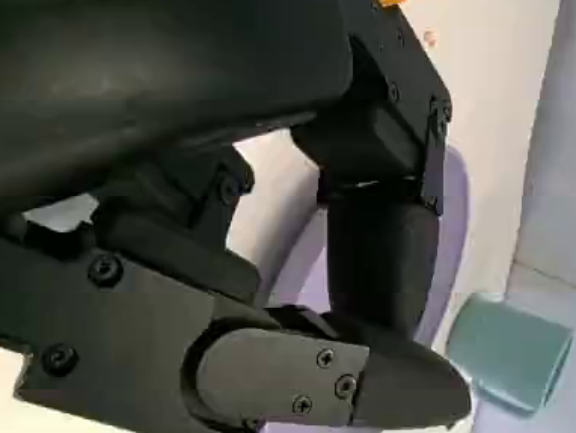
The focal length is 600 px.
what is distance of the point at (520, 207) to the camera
about 0.591m
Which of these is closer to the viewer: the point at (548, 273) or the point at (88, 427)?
the point at (88, 427)
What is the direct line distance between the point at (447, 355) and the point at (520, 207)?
about 0.175m
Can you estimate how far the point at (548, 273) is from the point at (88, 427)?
about 0.526m
